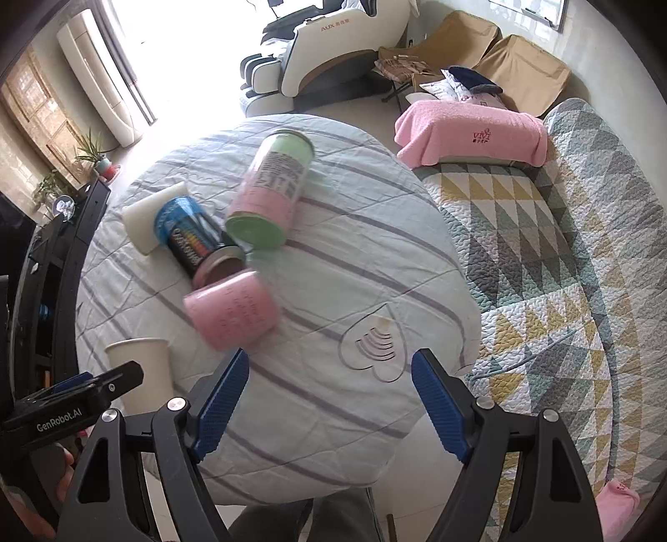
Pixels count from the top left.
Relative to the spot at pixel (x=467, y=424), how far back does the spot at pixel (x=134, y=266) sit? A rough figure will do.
~0.21 m.
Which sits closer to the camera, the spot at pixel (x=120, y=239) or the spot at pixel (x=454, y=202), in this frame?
The spot at pixel (x=120, y=239).
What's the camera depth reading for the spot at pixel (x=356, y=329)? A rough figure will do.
~0.23 m.
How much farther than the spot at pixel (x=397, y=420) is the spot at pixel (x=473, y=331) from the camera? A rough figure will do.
~0.08 m.
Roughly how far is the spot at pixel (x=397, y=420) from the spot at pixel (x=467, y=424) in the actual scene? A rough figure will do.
~0.16 m.
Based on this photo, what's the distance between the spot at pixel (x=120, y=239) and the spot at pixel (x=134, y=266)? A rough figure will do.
~0.08 m.
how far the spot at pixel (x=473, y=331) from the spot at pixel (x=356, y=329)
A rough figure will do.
~0.17 m.
